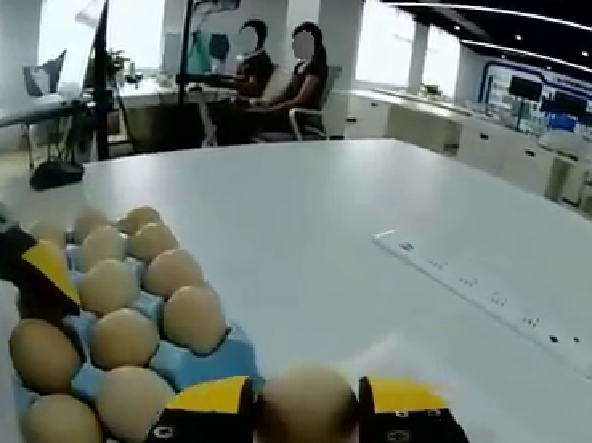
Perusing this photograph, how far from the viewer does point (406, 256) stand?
1.201ft

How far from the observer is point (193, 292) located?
0.188 m

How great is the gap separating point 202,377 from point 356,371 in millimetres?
85

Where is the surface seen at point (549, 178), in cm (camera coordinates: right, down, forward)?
(176.9, -29.8, 187.8)

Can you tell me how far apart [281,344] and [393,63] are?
6.129 m

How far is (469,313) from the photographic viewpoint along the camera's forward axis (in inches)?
10.91

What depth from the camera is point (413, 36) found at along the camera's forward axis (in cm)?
532.7

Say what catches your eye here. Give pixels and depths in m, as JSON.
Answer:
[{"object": "blue egg tray", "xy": [212, 358], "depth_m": 0.180}, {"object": "white desk", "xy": [316, 225], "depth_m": 0.414}]

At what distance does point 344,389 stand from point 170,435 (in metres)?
0.065

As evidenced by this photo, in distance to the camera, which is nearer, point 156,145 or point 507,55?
point 156,145

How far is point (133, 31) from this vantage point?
3400mm

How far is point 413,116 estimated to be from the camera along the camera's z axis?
2.933m

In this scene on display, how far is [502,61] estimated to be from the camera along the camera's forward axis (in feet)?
17.116

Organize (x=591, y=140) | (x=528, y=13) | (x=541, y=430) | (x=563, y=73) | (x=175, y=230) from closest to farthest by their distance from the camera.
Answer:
(x=541, y=430) → (x=175, y=230) → (x=591, y=140) → (x=528, y=13) → (x=563, y=73)

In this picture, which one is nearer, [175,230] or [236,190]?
[175,230]

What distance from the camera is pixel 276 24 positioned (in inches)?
174.88

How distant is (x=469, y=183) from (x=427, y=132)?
8.662ft

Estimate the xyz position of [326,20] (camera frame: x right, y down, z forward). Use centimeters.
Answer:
(36.0, -246.7, 362.1)
